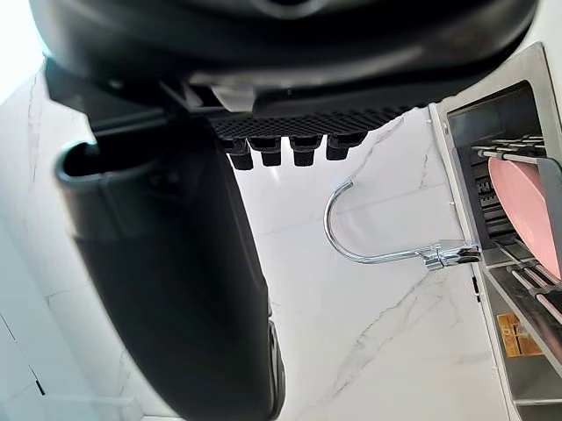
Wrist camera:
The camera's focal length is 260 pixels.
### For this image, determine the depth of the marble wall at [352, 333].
around 78.3 centimetres

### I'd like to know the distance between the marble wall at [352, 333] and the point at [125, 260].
around 84.2 centimetres

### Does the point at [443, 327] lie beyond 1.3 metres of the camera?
no

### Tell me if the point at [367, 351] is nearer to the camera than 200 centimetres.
yes

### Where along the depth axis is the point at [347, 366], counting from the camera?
around 81.4 centimetres

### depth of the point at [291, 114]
around 6.7 centimetres

